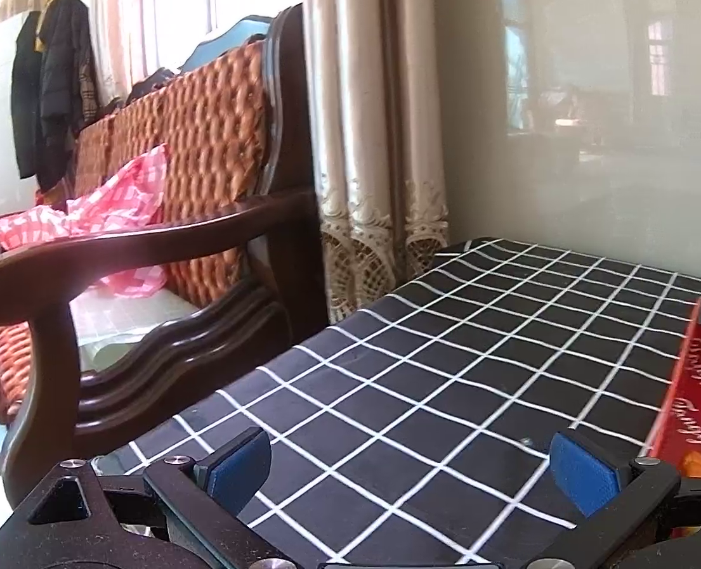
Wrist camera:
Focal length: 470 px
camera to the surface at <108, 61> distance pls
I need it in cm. 147.0 centimeters
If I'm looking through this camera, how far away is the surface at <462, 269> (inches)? 19.6 inches
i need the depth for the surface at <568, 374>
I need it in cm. 29.2 centimeters
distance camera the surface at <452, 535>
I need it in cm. 18.7 centimeters
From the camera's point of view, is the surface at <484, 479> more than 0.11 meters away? Yep
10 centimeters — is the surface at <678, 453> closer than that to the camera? Nope
